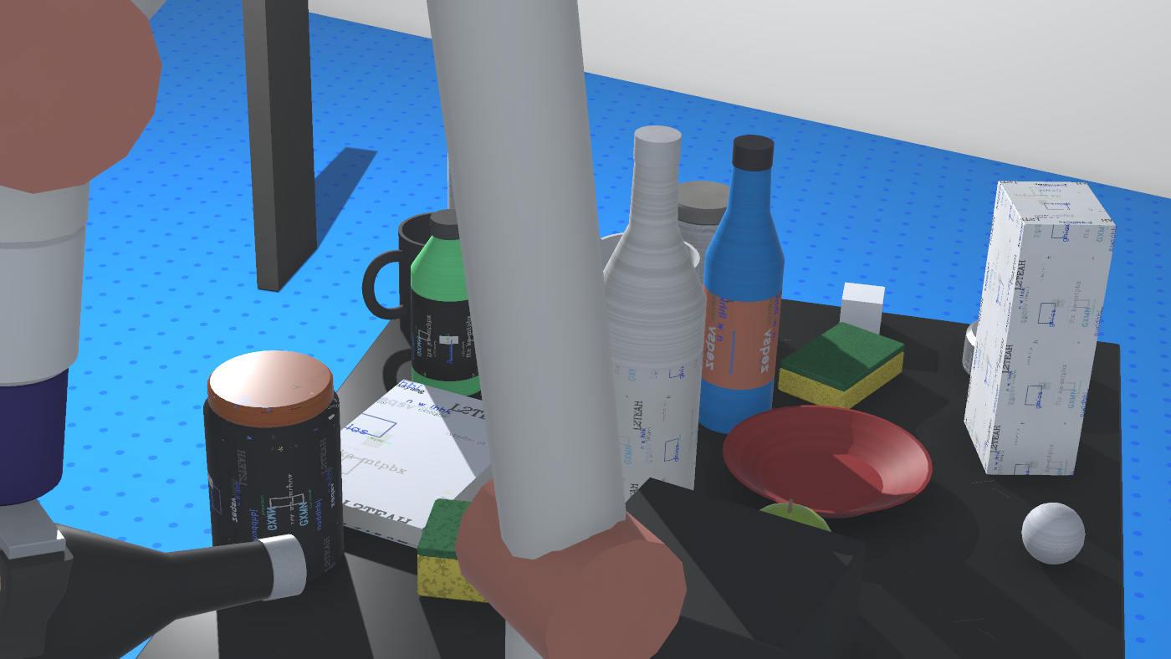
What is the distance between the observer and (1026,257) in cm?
134.6

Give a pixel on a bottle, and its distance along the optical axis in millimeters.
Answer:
[442,313], 1473 millimeters

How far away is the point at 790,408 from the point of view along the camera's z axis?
57.53 inches

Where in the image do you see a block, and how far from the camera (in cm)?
(862,306), 160.9 cm

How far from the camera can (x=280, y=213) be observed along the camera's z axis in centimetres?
323.9

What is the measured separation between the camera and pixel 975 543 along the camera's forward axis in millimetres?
1346

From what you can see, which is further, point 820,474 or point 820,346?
point 820,346

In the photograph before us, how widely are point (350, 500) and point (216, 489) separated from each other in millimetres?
119

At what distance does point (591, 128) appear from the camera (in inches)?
158.57

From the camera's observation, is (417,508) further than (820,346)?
No

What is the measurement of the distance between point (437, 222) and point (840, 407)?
1.120 ft

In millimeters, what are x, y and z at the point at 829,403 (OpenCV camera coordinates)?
(193, 59, 1505)

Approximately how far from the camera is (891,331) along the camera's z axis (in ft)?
5.366

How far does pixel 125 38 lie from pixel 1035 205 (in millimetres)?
816

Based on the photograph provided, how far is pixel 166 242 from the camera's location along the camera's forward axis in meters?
3.453

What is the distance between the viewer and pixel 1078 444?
1.419 meters

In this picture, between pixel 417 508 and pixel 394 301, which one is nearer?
pixel 417 508

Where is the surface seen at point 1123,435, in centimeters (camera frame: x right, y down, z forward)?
(83.4, 16.4, 293.7)

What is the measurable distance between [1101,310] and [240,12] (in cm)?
357.6
